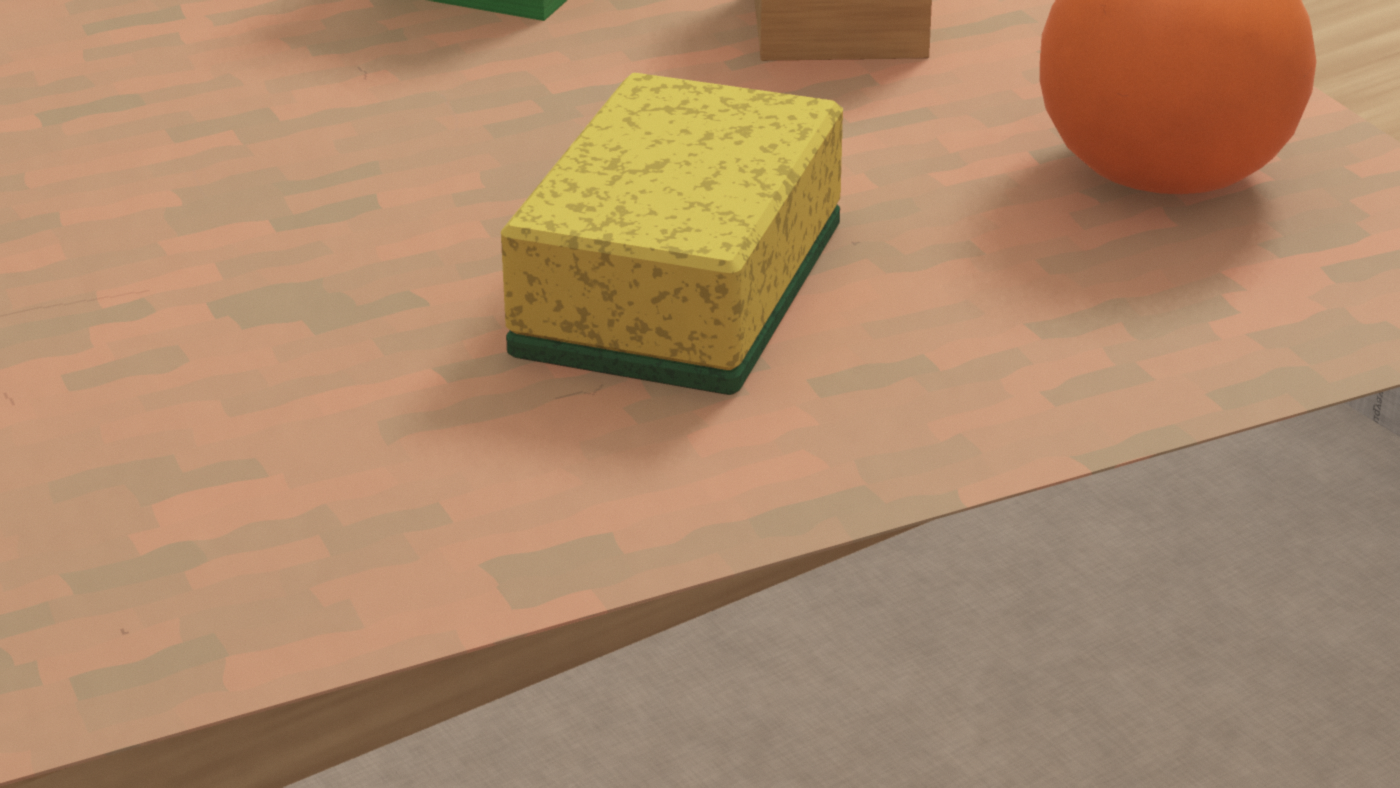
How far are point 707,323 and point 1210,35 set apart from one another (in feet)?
0.487

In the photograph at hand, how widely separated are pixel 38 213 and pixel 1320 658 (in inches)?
52.77

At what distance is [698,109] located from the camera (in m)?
0.640

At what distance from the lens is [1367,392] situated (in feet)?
1.950

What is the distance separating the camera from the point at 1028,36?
75.6cm

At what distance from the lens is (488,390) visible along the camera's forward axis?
59.6cm

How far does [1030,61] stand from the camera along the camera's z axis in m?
0.742

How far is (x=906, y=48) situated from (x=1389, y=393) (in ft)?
4.667

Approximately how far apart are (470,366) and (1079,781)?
1.197m

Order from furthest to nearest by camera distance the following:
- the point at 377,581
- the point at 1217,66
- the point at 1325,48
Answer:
the point at 1325,48 → the point at 1217,66 → the point at 377,581

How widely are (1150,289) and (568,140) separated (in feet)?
0.541

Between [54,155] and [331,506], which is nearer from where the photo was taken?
[331,506]

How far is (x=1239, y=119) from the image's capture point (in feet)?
2.096

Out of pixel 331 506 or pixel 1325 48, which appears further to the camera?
pixel 1325 48

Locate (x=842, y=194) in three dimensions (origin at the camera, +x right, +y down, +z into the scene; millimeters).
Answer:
(37, -51, 675)

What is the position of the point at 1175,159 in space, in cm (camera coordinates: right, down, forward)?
(11.7, -5.8, 64.5)

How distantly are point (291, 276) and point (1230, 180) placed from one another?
23.4cm

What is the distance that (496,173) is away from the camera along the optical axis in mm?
686

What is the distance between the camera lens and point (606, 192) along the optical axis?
0.604 meters

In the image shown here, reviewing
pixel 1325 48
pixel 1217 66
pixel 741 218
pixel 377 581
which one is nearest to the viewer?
pixel 377 581

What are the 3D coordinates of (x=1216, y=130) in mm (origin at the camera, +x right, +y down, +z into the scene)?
(126, -64, 639)

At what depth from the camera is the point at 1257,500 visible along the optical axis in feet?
6.583
